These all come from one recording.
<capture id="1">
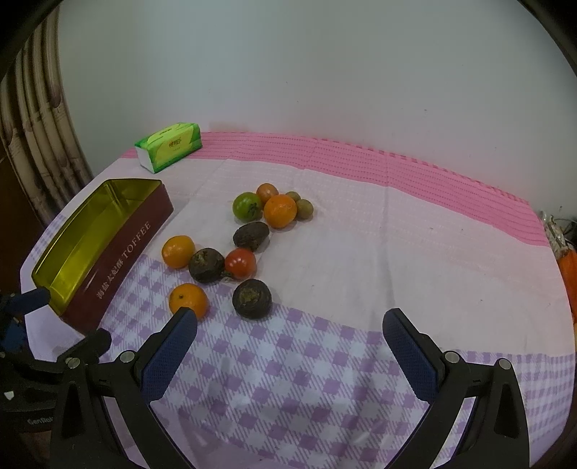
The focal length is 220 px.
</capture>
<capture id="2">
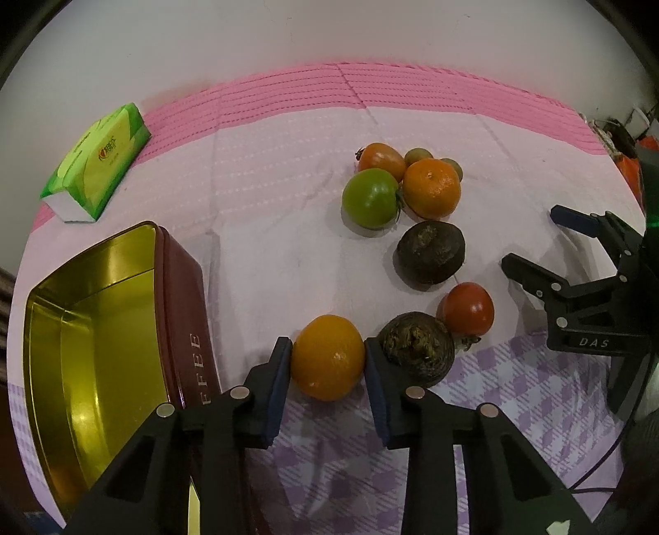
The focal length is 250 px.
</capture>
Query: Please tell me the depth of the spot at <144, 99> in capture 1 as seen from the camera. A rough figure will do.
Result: 46 cm.
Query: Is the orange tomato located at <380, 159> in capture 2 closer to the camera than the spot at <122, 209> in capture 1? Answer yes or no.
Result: Yes.
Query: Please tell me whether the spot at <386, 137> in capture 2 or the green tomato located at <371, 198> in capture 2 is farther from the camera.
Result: The spot at <386, 137> in capture 2.
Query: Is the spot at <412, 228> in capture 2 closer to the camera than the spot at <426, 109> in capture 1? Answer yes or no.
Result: Yes.
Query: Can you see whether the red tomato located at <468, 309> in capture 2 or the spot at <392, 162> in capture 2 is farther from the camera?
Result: The spot at <392, 162> in capture 2.
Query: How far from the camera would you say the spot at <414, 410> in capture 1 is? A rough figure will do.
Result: 13 cm.
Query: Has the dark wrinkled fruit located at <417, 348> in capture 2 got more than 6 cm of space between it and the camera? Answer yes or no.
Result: Yes.
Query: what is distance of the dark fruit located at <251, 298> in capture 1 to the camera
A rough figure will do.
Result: 19 cm.
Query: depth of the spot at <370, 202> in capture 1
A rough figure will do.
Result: 30 cm.
